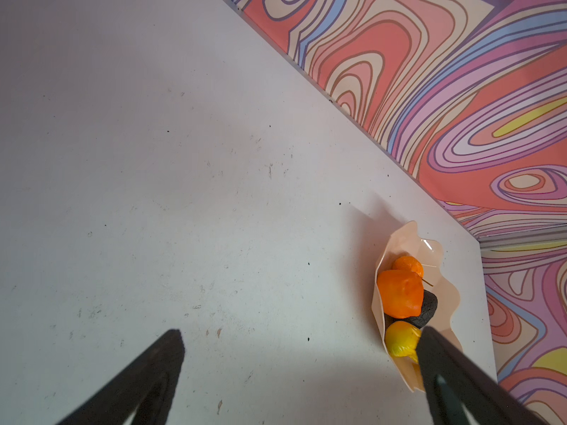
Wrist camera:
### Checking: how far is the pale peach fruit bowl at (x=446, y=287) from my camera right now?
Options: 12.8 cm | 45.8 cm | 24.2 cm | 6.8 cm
45.8 cm

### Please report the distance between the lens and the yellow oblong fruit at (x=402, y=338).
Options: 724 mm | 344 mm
344 mm

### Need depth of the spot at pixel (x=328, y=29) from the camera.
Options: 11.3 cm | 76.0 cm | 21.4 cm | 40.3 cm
40.3 cm

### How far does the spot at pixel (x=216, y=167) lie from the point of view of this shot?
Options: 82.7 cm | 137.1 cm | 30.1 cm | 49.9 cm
30.1 cm

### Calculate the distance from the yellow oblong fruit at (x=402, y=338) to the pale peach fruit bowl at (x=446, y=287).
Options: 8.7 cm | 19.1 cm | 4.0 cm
19.1 cm

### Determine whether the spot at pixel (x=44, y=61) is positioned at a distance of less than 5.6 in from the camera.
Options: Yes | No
No

